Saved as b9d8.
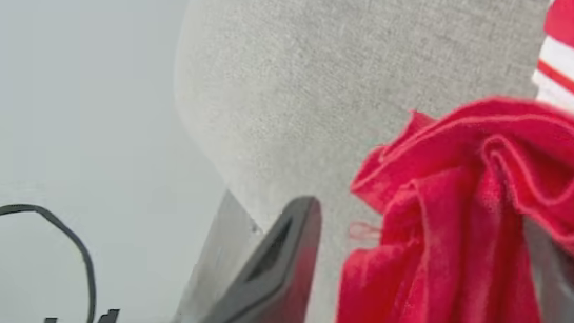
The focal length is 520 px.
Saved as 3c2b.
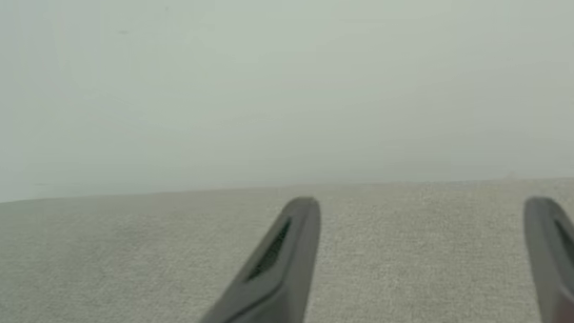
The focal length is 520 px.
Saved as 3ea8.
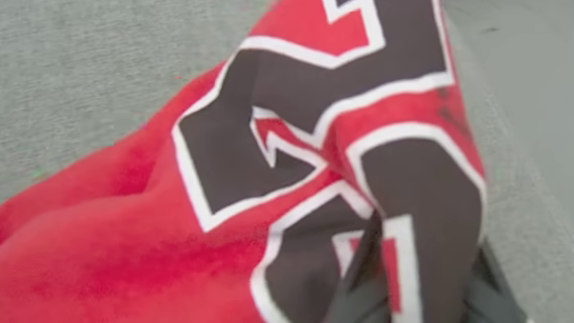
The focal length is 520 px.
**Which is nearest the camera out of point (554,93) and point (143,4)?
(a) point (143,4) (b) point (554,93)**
(a) point (143,4)

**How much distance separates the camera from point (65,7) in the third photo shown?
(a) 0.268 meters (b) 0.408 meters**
(a) 0.268 meters

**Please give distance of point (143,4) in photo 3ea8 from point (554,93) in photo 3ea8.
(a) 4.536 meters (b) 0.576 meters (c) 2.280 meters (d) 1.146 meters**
(b) 0.576 meters

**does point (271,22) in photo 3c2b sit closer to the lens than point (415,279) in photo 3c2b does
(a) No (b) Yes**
(a) No

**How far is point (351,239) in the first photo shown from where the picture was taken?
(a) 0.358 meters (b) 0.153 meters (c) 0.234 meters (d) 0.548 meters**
(c) 0.234 meters

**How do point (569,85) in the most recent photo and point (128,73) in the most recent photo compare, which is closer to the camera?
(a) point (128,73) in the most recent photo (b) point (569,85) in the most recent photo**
(a) point (128,73) in the most recent photo

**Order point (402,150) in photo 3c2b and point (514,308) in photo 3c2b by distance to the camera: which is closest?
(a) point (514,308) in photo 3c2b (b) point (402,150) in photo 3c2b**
(a) point (514,308) in photo 3c2b

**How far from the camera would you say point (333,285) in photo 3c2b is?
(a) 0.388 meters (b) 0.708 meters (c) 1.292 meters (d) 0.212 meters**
(a) 0.388 meters

